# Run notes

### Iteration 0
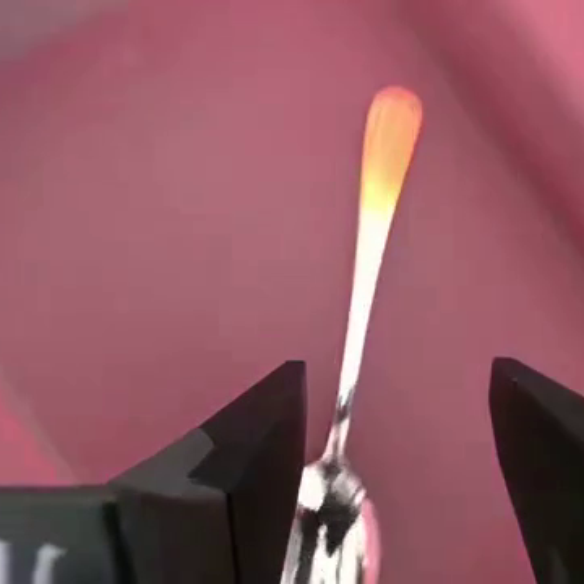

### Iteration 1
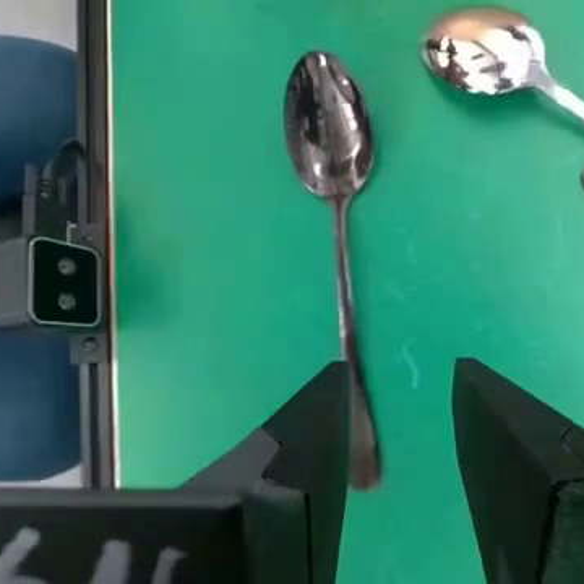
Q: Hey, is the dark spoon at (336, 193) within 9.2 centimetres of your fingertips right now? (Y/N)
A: N

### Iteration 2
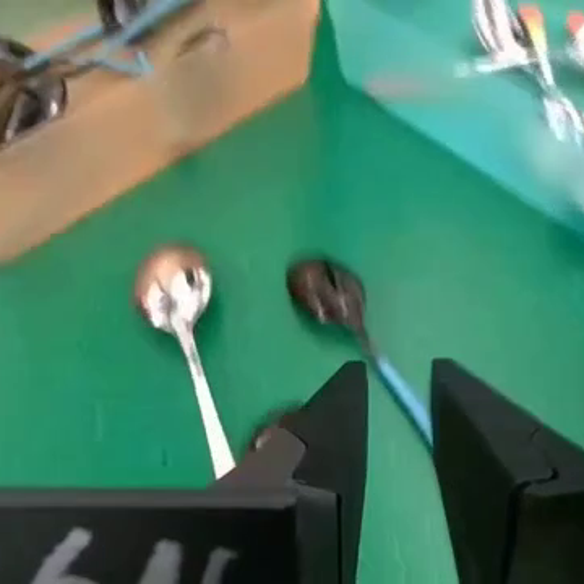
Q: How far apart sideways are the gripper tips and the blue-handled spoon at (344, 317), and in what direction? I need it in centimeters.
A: 1 centimetre to the left
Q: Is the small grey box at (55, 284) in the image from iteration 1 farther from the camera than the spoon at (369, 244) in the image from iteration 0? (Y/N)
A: Y

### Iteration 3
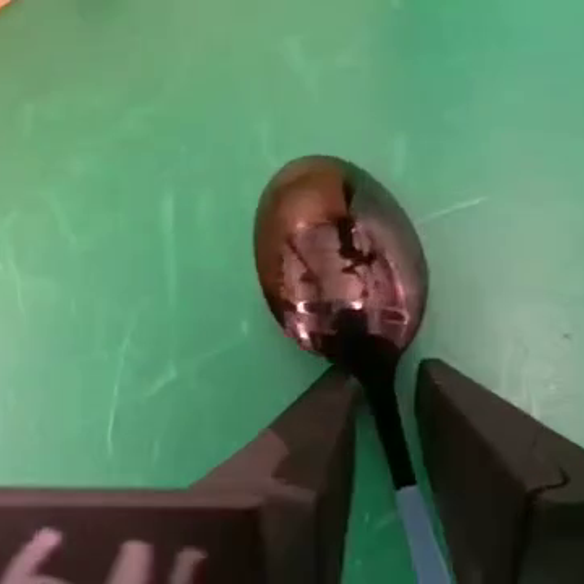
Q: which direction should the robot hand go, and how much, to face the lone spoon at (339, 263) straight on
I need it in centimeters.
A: 1 centimetre to the left, then 3 centimetres up
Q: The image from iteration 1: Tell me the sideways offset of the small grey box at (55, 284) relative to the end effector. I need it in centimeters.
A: 15 centimetres to the left
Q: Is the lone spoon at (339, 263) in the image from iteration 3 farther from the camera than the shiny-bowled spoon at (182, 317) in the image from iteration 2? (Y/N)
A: N
